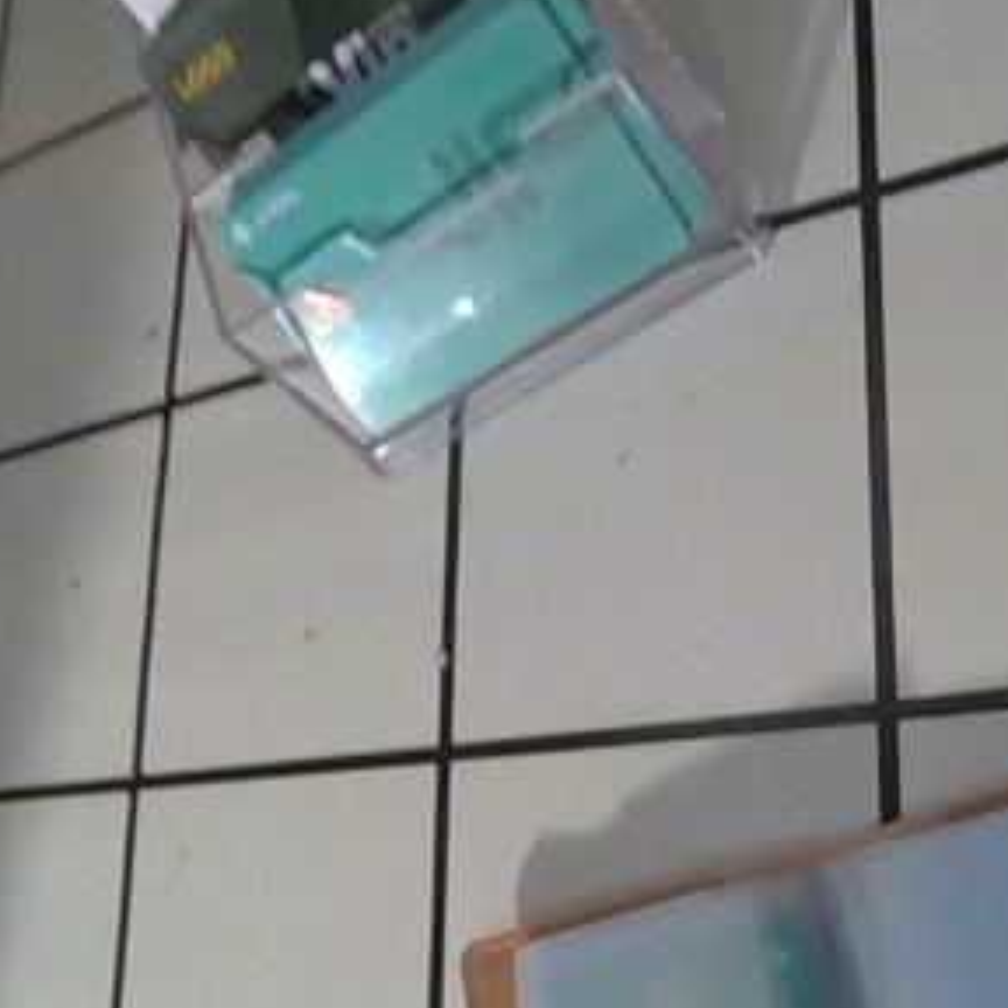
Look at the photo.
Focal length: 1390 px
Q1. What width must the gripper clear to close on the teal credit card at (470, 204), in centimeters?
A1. Approx. 5.8 centimeters.

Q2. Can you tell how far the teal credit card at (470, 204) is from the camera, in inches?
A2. Approx. 10.5 inches.

